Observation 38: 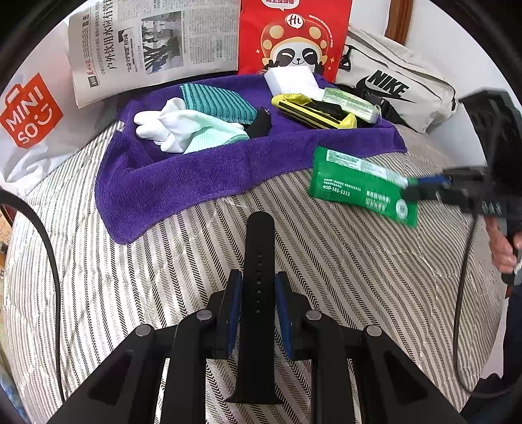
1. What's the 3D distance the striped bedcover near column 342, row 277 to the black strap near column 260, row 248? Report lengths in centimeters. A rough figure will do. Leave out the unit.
6
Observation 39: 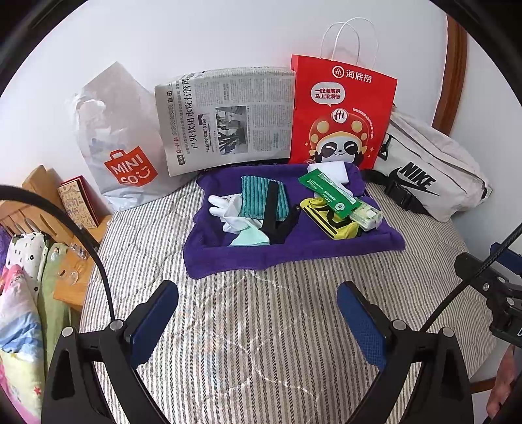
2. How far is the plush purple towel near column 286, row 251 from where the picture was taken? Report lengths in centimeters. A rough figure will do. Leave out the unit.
30
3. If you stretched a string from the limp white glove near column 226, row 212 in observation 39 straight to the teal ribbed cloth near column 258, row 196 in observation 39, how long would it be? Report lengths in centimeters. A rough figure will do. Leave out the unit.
8
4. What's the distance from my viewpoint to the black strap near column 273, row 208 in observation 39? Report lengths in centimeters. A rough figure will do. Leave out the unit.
35
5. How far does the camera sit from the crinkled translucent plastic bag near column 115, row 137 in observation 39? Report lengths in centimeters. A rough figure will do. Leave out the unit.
24
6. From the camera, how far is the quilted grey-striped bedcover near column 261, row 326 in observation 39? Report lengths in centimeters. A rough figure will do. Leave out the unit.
25
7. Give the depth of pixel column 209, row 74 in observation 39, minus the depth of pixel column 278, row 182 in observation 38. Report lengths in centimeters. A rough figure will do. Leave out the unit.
12
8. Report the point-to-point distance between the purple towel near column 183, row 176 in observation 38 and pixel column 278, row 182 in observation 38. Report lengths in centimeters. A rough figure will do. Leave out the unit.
8
